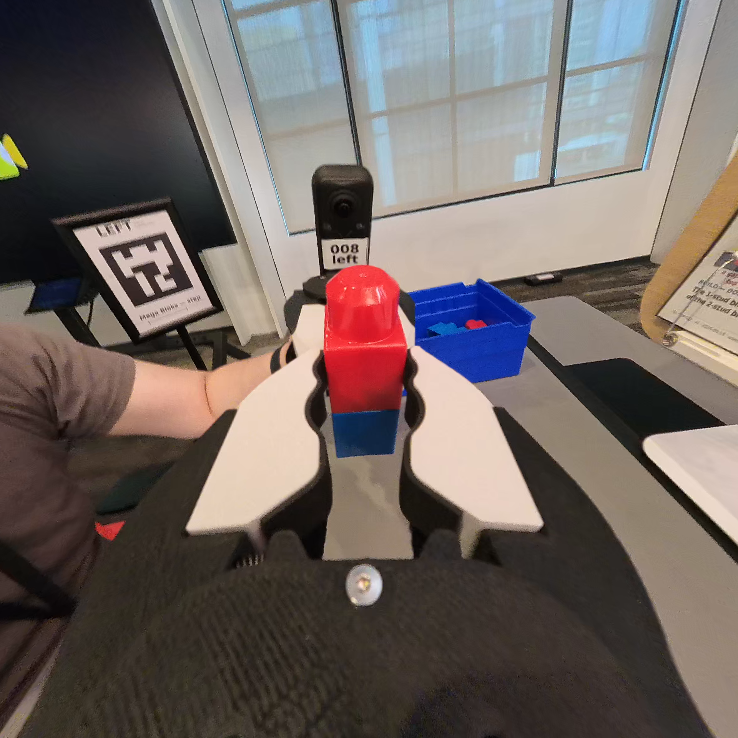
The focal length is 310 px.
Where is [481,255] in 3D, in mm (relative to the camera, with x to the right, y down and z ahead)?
(1005, -1022, 2778)

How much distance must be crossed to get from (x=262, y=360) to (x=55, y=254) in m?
1.553

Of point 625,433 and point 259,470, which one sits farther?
point 625,433

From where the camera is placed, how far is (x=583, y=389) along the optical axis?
1.441 feet

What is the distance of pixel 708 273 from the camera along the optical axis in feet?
0.865

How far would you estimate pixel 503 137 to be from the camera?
7.920 feet

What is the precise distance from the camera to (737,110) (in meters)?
2.001

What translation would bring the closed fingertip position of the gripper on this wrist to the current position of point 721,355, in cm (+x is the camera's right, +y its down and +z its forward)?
(26.7, -0.3, 8.8)

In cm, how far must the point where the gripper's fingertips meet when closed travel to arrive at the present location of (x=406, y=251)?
283.1

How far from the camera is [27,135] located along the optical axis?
1108 mm

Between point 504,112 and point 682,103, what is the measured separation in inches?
49.46

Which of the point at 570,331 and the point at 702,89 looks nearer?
the point at 570,331

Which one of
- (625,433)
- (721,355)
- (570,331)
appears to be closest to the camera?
(721,355)

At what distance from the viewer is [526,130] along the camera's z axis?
2393 millimetres

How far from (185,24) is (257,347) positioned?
6.706ft

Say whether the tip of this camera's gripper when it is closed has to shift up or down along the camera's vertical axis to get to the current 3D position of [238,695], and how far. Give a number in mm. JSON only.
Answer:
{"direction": "down", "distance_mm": 48}

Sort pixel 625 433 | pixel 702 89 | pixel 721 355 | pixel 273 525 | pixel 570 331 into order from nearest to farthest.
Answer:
pixel 273 525, pixel 721 355, pixel 625 433, pixel 570 331, pixel 702 89

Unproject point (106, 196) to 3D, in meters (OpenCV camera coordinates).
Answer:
(-1.031, -0.676, 1.215)

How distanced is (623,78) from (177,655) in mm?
3590

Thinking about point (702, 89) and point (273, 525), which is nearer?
point (273, 525)

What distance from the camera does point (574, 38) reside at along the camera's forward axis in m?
2.138

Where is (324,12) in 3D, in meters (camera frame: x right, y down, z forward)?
(-0.296, -2.378, 2.068)

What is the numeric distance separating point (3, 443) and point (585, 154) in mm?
3494

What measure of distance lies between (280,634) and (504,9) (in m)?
3.299

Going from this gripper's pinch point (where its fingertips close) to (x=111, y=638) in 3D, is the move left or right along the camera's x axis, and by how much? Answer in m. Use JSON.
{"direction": "left", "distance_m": 0.038}

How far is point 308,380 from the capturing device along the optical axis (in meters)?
0.106

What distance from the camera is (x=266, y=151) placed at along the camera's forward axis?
2.409m
